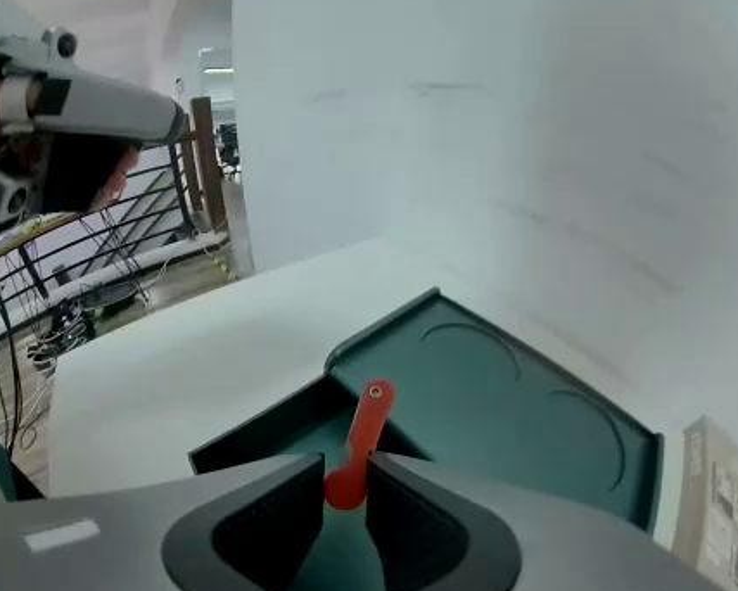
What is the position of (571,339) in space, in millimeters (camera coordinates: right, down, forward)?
(296, 56, 328)

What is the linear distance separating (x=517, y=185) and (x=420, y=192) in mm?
171

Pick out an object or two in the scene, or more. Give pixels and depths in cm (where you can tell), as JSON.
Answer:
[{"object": "box", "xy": [488, 405], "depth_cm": 16.0}, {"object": "red knife", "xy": [360, 434]}]

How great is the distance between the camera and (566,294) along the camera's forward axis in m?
0.324

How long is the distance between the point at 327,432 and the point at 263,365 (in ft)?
0.339

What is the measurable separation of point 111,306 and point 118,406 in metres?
1.993

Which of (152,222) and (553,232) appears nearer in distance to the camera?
(553,232)

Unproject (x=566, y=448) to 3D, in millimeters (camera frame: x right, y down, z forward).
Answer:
(132, 96, 132)

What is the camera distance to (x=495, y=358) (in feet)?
0.635

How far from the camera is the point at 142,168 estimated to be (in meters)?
1.686

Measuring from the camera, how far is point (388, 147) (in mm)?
473

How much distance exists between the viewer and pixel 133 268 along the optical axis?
67.32 inches

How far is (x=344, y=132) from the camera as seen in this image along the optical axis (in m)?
0.538

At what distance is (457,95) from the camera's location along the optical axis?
341 millimetres

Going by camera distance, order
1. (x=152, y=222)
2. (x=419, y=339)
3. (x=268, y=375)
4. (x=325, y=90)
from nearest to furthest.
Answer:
(x=419, y=339) < (x=268, y=375) < (x=325, y=90) < (x=152, y=222)

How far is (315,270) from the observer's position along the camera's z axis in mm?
422

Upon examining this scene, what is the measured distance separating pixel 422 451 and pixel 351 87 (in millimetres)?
628

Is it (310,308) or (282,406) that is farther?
(310,308)
